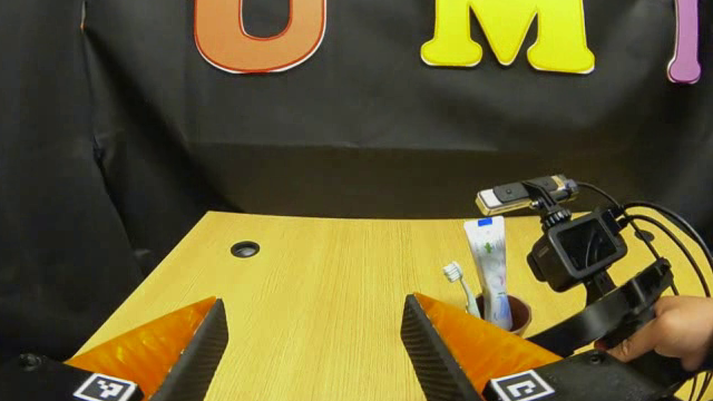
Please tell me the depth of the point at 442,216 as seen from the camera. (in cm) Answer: Roughly 75.4 centimeters from the viewpoint.
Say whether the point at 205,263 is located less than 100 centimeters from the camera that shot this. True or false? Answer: True
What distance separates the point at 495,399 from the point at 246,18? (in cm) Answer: Looks like 67.2 centimeters.
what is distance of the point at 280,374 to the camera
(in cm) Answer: Looks like 36.6 centimeters.
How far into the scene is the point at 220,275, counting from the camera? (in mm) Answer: I'd estimate 535 millimeters.
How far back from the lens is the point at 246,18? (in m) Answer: 0.539 meters, roughly.
